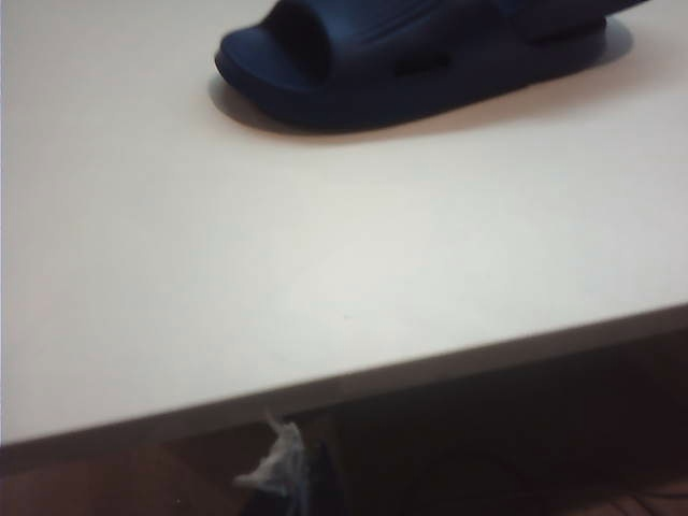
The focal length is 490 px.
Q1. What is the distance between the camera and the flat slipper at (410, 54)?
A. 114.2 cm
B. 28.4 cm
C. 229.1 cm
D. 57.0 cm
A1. B.

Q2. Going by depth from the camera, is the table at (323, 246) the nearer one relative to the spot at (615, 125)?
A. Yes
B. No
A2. A.

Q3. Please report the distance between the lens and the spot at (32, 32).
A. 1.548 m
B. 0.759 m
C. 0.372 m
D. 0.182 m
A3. C.

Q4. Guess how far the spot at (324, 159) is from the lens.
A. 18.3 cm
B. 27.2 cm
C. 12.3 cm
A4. B.

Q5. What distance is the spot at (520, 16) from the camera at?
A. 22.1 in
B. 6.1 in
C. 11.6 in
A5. C.

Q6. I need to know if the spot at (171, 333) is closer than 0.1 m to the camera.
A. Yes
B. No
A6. B.

